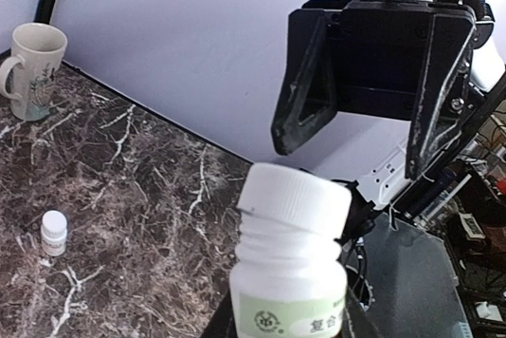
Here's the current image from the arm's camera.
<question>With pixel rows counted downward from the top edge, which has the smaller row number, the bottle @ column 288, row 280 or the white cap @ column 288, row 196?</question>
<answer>the white cap</answer>
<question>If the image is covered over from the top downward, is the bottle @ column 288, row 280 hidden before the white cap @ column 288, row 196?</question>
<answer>no</answer>
